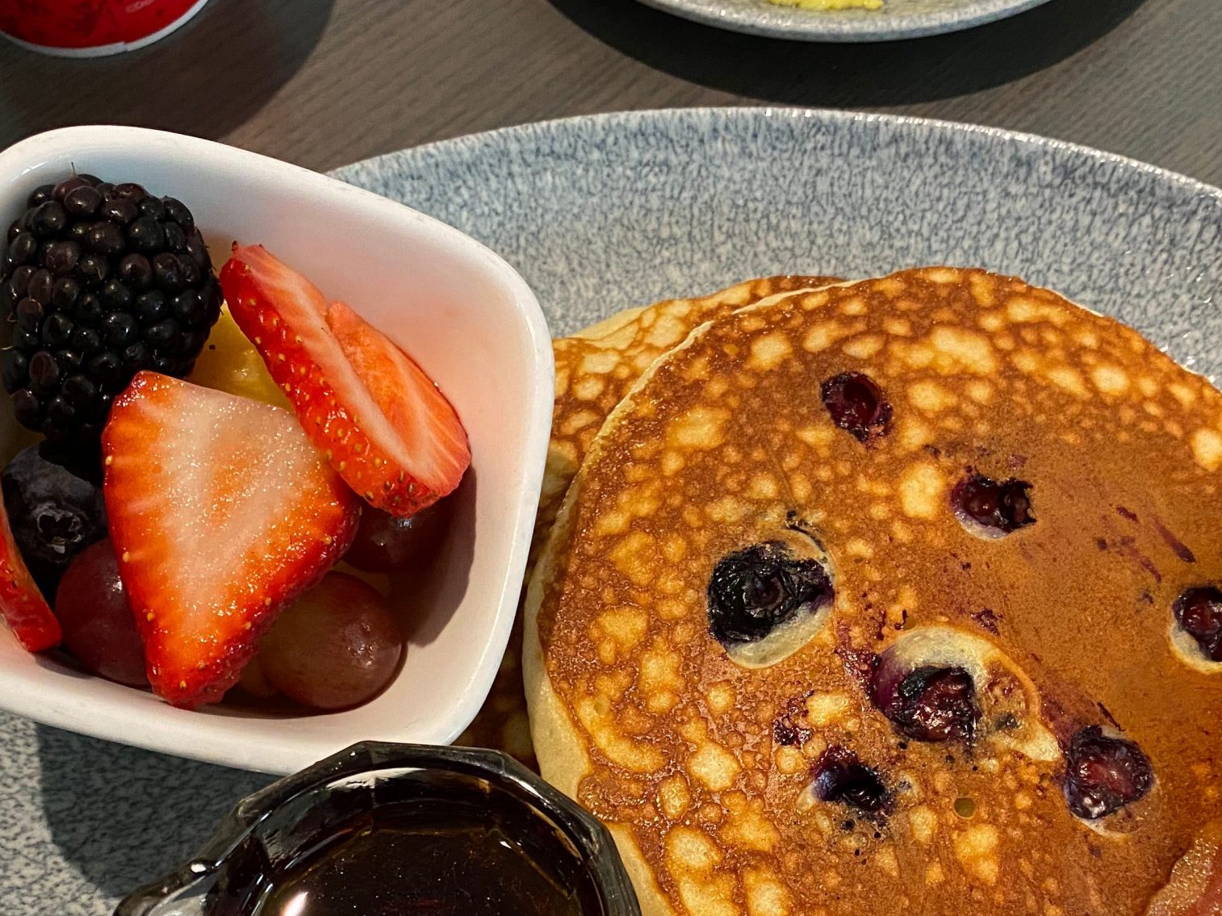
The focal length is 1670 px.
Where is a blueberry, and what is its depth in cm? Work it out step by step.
Position in the image: (50, 514)
Edge pixels: (29, 448), (54, 592)
Span in the image = √((54 − 29)² + (592 − 448)²) = 146 px
Physical span ≈ 2.0 cm
Depth = focal length × physical span / span in the image = 1670 × 2.0 / 146 = 22.9 cm
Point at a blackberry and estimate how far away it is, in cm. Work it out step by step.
Position in the image: (99, 305)
Edge pixels: (50, 454), (136, 186)
Span in the image = √((136 − 50)² + (454 − 186)²) = 281 px
Physical span ≈ 3.9 cm
Depth = focal length × physical span / span in the image = 1670 × 3.9 / 281 = 23.2 cm
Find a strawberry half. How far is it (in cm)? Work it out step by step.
Position in the image: (213, 524)
Edge pixels: (209, 388), (217, 698)
Span in the image = √((217 − 209)² + (698 − 388)²) = 310 px
Physical span ≈ 4.2 cm
Depth = focal length × physical span / span in the image = 1670 × 4.2 / 310 = 22.6 cm
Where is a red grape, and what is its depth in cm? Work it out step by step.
Position in the image: (99, 617)
Edge pixels: (81, 551), (120, 681)
Span in the image = √((120 − 81)² + (681 − 551)²) = 136 px
Physical span ≈ 1.9 cm
Depth = focal length × physical span / span in the image = 1670 × 1.9 / 136 = 23.3 cm
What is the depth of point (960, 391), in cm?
27.1
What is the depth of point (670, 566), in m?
0.256
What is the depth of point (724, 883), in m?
0.240
